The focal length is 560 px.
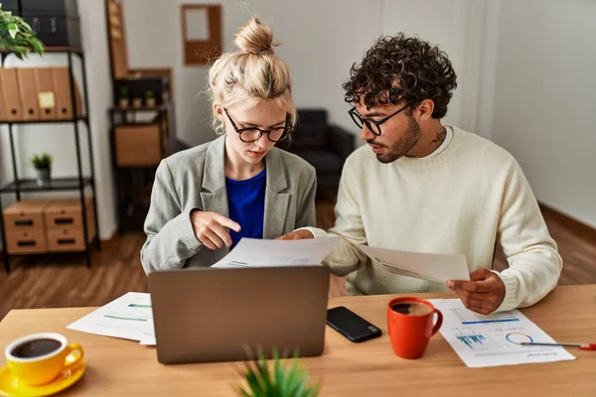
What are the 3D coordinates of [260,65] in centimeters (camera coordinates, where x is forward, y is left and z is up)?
(138, 9, 33)

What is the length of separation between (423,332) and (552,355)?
0.26 meters

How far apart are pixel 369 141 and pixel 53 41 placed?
2.81 metres

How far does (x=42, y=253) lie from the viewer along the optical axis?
3.83 meters

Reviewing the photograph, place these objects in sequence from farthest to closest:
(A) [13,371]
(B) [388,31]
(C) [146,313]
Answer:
1. (B) [388,31]
2. (C) [146,313]
3. (A) [13,371]

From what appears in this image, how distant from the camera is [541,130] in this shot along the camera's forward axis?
4934 millimetres

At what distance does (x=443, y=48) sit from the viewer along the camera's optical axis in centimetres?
518

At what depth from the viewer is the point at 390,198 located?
5.20 ft

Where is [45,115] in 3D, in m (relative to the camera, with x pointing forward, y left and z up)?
(3.62, 1.64, 0.54)

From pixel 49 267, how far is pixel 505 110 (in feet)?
14.0

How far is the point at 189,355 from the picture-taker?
1.03 metres

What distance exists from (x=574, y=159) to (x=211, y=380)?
431 cm

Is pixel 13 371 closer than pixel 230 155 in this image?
Yes

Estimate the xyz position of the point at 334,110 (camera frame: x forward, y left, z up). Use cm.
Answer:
(637, -41, 100)

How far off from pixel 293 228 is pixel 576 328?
2.47 feet

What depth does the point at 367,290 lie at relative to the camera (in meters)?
1.61

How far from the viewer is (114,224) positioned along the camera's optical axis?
4516 millimetres

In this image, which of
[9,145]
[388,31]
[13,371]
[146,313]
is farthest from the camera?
[388,31]

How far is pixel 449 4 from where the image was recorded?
16.8 feet

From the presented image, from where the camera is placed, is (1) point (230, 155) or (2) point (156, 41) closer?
(1) point (230, 155)

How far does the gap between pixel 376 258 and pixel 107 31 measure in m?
3.96

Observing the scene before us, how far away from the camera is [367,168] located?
1623mm
